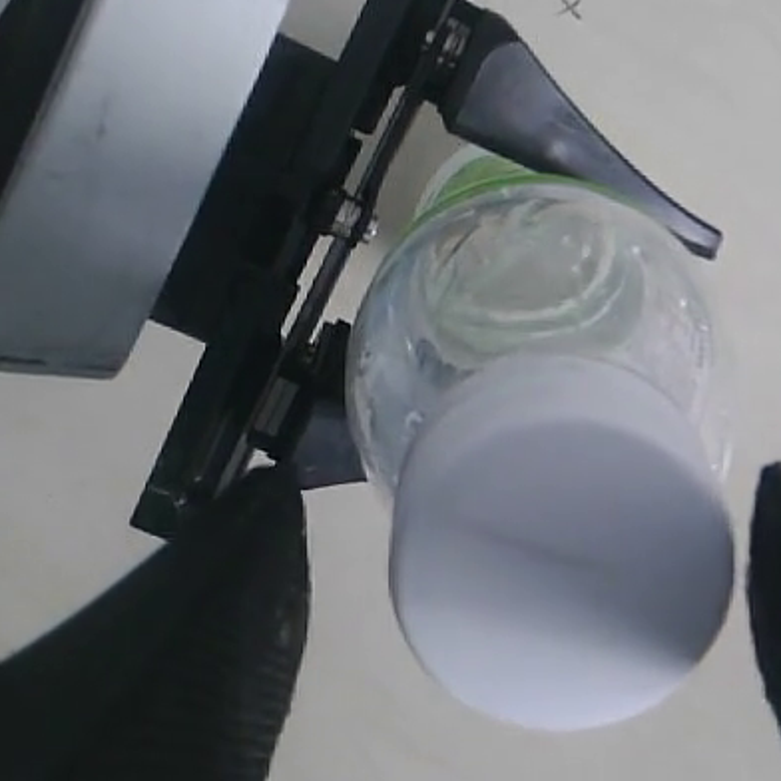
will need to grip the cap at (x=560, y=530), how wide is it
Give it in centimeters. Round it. about 4 cm
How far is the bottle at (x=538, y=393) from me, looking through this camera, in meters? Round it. about 0.11 m
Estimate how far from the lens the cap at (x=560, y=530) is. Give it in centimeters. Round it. about 11 cm
